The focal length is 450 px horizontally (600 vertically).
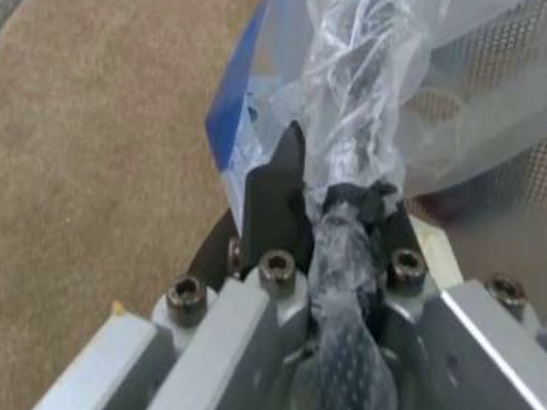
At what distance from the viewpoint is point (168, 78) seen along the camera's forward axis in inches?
20.83

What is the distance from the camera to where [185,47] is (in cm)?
55.7

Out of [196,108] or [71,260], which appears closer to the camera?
[71,260]

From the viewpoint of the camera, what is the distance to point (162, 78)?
527mm

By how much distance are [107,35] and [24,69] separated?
9.8cm

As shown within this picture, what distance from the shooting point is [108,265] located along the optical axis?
0.41 m

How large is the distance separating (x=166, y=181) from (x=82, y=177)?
82mm

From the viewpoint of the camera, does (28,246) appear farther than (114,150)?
No

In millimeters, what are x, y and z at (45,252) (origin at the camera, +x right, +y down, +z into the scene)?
(-206, 32, 407)

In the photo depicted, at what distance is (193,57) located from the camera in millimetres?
552

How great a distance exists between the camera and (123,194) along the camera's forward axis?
1.473 feet

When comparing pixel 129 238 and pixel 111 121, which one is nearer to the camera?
pixel 129 238

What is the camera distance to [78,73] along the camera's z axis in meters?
0.50

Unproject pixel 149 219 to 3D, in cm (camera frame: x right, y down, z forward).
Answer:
(-12.1, 1.0, 44.3)

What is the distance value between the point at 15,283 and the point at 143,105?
19.2 centimetres

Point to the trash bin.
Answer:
(476, 39)

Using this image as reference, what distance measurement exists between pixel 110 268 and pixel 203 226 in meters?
0.09

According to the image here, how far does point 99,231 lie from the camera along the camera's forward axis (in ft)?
1.40
